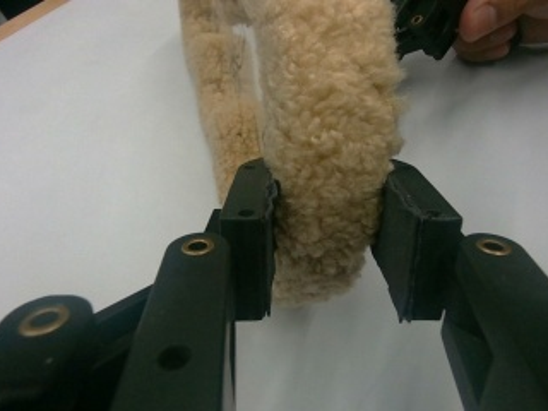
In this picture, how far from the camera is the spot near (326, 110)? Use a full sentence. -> The camera sees the spot near (326, 110) at a depth of 8.8 centimeters.
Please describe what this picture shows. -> A black two-jawed gripper holds a fuzzy, tan-coloured object above a white surface, while part of a person's hand is visible at the upper right.
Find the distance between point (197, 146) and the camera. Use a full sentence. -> The estimated depth of point (197, 146) from the camera is 24.6 centimeters.
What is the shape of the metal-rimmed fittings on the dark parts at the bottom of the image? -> The metal-rimmed fittings are round, resembling rings.
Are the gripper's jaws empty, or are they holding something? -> Holding something
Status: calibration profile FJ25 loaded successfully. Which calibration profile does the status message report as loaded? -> The status message reports that calibration profile FJ25 is loaded.
